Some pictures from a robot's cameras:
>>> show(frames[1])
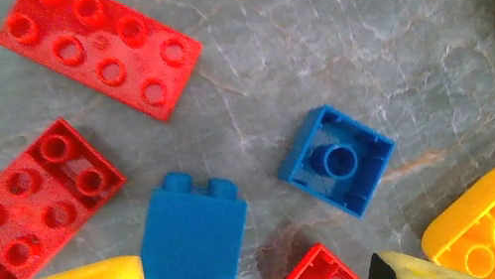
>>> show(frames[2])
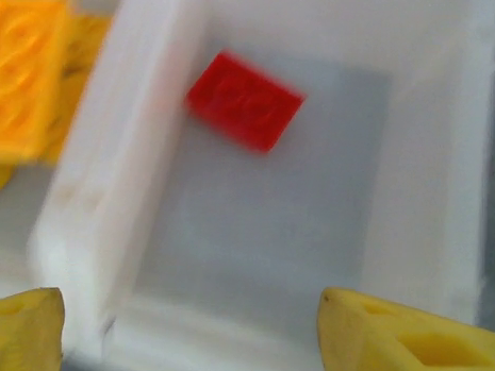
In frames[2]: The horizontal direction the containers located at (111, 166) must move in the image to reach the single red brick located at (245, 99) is right.
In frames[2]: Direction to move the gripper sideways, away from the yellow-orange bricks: right.
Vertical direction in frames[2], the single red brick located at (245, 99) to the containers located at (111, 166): down.
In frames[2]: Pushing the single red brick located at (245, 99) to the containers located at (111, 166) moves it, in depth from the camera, closer
